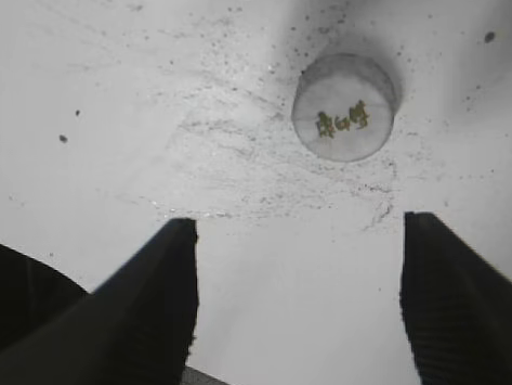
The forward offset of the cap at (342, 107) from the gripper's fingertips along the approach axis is 0.036 metres.
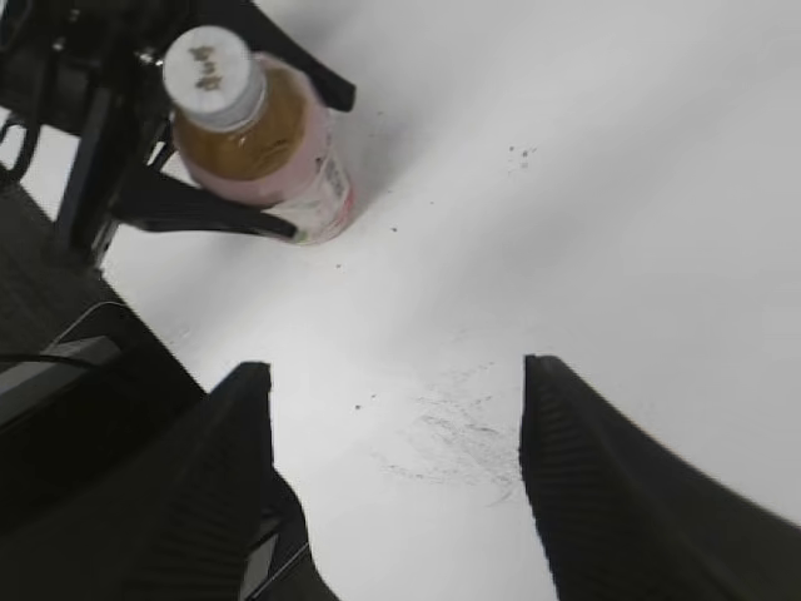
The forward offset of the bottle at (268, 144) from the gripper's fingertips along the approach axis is 0.131 metres.
